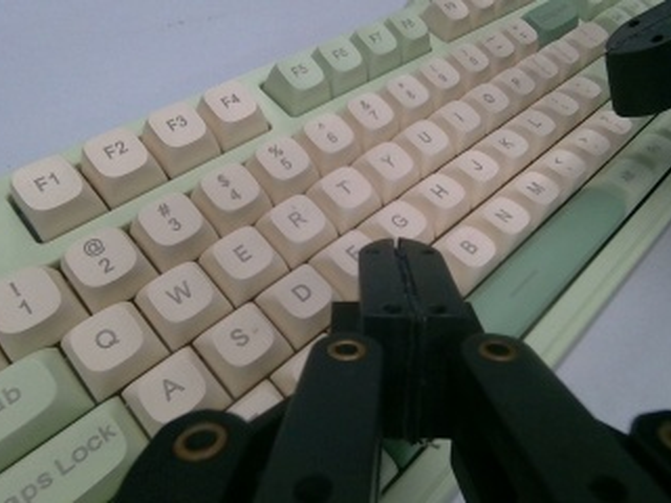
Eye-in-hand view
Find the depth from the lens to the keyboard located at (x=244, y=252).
From the viewpoint of this photo, the keyboard located at (x=244, y=252) is 12.3 cm away.

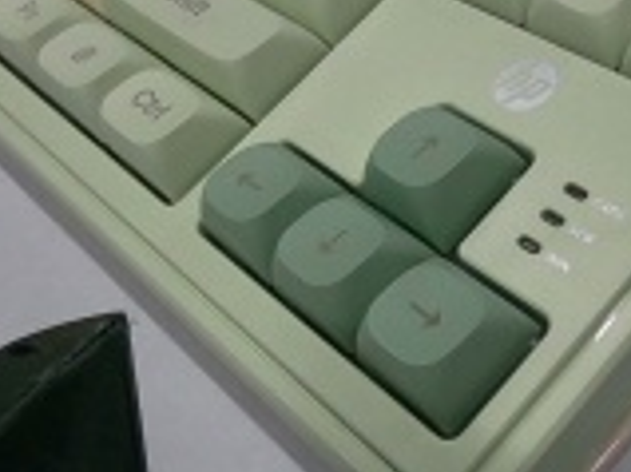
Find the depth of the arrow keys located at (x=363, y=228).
From the viewpoint of this photo, the arrow keys located at (x=363, y=228) is 11.8 cm away.

